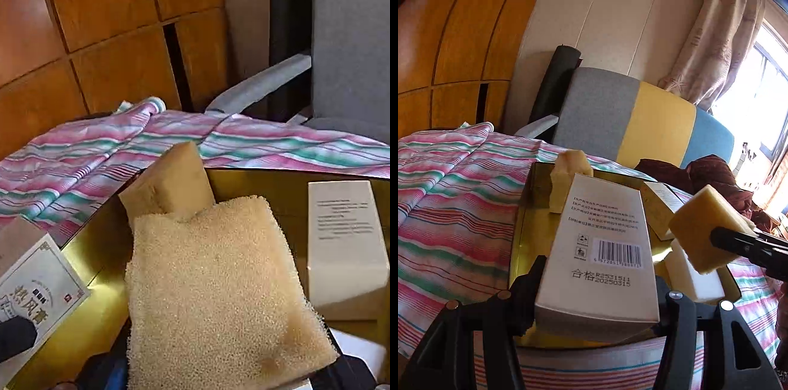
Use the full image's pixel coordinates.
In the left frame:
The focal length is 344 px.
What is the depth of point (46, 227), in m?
0.414
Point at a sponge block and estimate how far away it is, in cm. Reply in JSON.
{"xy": [169, 182], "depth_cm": 28.2}
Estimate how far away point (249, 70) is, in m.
1.363
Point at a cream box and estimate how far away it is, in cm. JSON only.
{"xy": [345, 243], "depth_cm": 20.3}
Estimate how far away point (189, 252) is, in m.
0.110
